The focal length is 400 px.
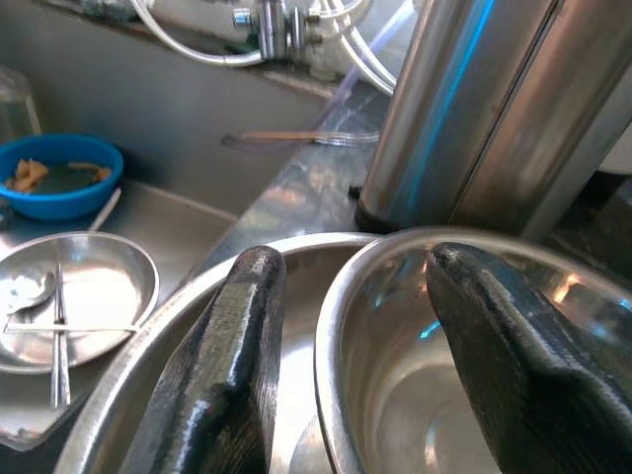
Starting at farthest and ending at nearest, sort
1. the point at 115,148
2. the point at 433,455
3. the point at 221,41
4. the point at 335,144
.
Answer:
the point at 115,148
the point at 221,41
the point at 335,144
the point at 433,455

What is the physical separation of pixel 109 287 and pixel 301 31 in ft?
1.090

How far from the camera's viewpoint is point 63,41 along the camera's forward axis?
520 mm

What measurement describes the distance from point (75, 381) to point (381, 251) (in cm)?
34.8

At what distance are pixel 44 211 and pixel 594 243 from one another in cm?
58.5

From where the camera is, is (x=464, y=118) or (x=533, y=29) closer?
(x=533, y=29)

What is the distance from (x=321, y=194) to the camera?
0.259m

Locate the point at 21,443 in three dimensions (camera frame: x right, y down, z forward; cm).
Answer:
(-9.0, 6.7, 12.0)

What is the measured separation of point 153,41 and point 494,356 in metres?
0.535

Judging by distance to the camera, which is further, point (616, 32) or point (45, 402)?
point (45, 402)

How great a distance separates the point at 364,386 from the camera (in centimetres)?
14.1

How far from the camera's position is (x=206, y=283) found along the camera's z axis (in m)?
0.142

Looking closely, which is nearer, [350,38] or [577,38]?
[577,38]

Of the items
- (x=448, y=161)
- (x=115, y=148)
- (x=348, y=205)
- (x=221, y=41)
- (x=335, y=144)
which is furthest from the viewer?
(x=115, y=148)

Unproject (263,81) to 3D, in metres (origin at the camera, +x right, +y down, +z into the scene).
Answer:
(-0.060, -0.174, 0.463)

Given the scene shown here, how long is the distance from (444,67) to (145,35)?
426 millimetres

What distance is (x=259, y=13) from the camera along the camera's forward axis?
29.9 cm

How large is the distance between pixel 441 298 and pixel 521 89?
132mm

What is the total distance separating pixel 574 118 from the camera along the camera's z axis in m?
0.177

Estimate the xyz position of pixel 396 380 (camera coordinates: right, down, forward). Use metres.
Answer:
(0.032, 0.060, 0.151)

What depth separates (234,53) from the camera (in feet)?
1.524

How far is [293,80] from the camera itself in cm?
45.3

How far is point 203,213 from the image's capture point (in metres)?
0.569
